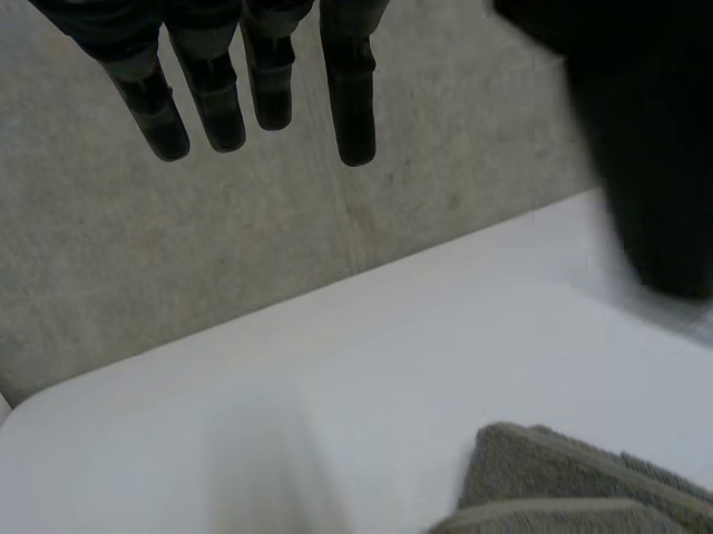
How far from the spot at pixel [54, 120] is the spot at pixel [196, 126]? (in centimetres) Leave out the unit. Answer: 17.4
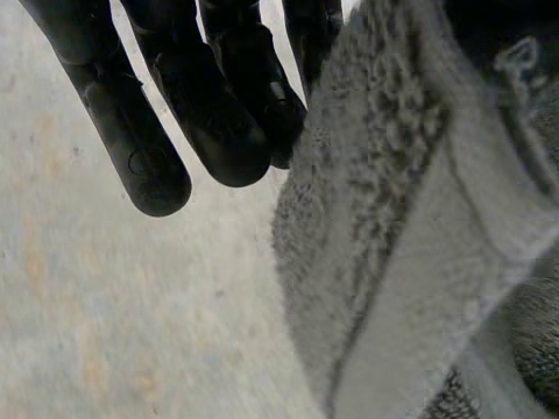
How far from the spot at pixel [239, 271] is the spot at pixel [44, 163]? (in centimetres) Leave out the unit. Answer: 31.1
